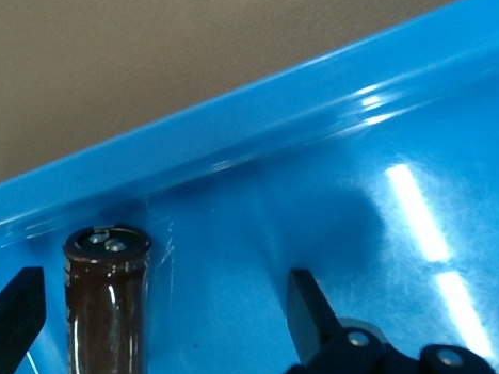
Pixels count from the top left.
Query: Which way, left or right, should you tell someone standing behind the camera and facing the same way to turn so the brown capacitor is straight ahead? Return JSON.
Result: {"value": "left"}
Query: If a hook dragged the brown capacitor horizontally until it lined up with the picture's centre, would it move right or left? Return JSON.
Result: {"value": "right"}
